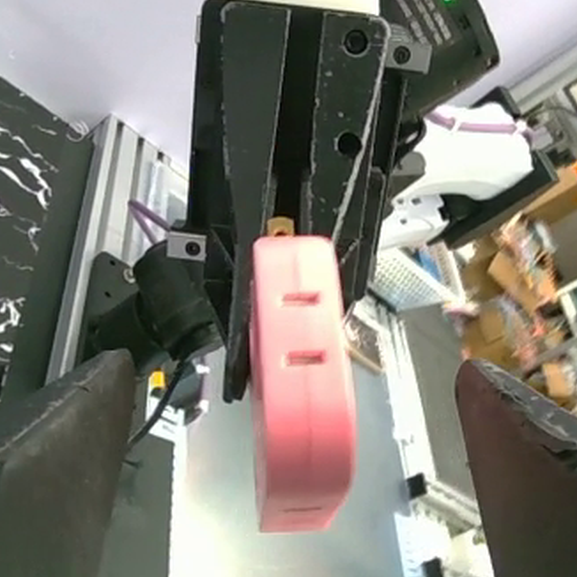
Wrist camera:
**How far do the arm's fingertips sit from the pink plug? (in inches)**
0.9 in

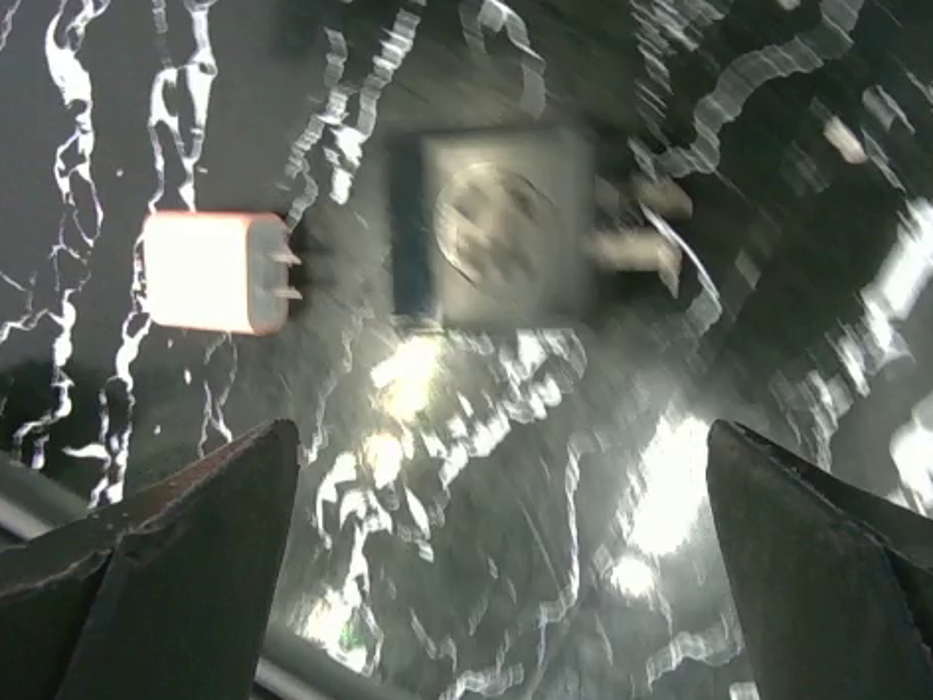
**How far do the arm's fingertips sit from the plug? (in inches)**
6.5 in

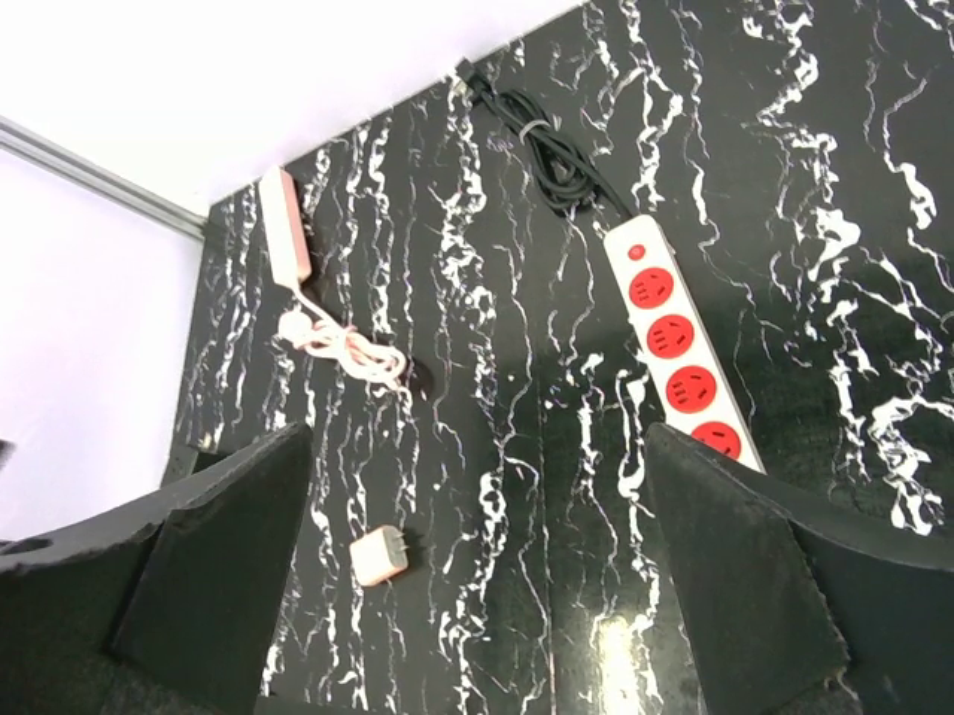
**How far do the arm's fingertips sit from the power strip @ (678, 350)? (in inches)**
12.7 in

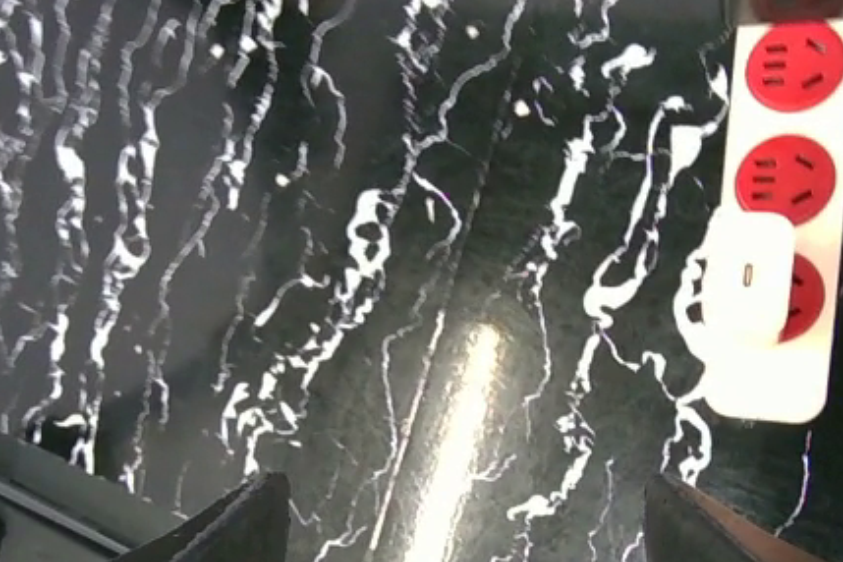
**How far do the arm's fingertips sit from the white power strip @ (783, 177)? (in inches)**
8.5 in

